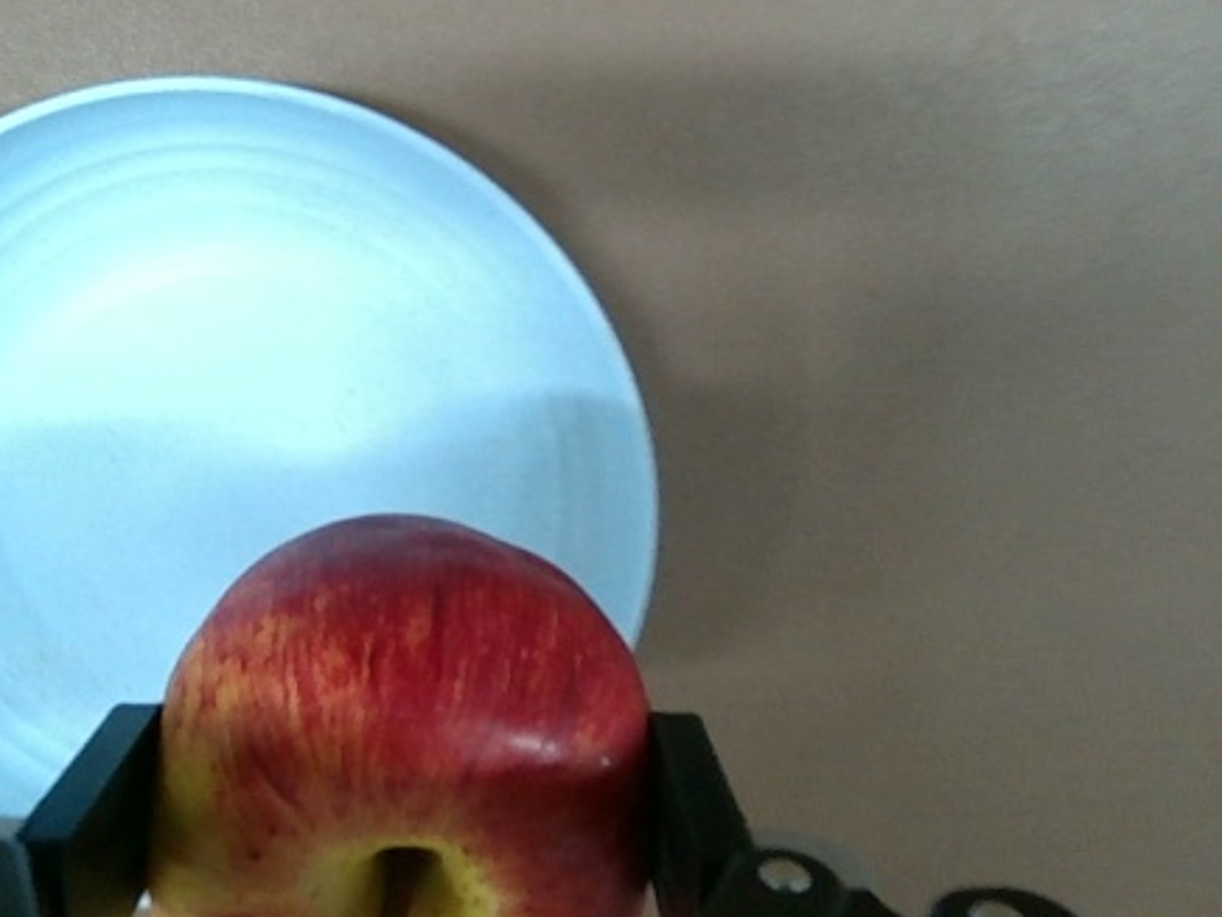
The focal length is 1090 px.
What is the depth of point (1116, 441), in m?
0.28
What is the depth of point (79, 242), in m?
0.24
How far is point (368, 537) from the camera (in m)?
0.15
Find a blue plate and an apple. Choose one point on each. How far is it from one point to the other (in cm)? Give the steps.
Blue plate: pixel (130, 405), depth ≈ 25.8 cm
Apple: pixel (402, 755), depth ≈ 12.5 cm
Difference across the image ≈ 8.3 cm
Depth difference = 25.8 − 12.5 = 13.3 cm
Total distance = √(difference across the image² + depth difference²) = √(8.3² + 13.3²) = 15.7 cm
